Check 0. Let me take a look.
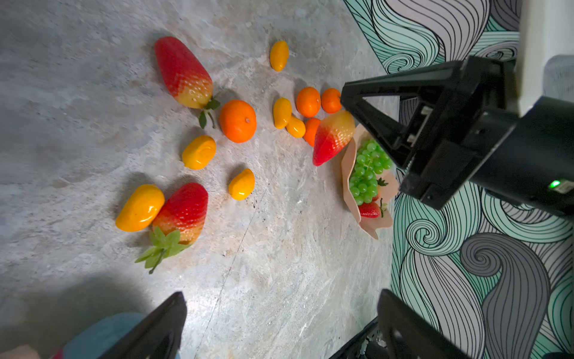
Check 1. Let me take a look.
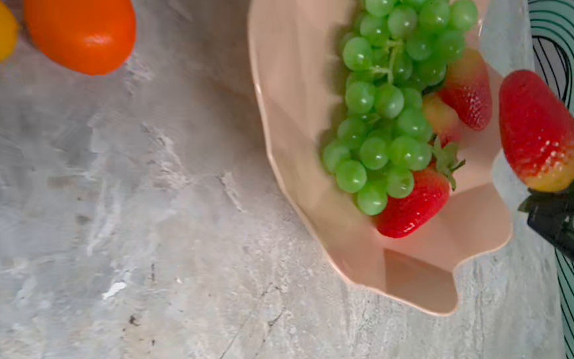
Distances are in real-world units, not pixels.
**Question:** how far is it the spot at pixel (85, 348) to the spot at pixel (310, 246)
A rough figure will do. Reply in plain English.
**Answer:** I'd say 14cm.

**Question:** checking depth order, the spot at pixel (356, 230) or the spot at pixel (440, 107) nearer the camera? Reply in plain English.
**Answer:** I'd say the spot at pixel (356, 230).

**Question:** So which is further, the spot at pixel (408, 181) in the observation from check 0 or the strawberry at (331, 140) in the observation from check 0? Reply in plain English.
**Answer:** The strawberry at (331, 140) in the observation from check 0 is further.

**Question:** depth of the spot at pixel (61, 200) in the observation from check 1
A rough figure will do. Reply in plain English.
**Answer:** Somewhere near 20cm.

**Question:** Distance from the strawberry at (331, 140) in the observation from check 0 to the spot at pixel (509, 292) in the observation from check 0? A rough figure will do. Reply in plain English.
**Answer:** 76cm or so.

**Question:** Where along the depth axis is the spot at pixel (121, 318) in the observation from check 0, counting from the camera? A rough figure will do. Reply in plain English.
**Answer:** Maybe 14cm.

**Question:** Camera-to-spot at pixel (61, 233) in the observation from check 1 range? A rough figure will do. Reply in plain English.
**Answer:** Close to 20cm.

